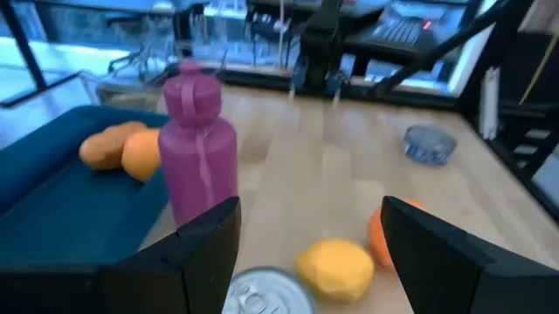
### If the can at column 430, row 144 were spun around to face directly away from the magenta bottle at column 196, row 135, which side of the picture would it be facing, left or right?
Right.

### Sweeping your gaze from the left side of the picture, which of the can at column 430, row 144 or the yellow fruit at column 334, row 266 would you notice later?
The can.

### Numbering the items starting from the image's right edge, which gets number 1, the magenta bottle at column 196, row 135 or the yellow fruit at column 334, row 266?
The yellow fruit.

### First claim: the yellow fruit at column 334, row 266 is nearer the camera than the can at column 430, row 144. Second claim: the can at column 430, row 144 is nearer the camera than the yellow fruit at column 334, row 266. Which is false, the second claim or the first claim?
The second claim.

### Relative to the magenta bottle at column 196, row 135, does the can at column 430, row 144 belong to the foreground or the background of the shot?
The background.

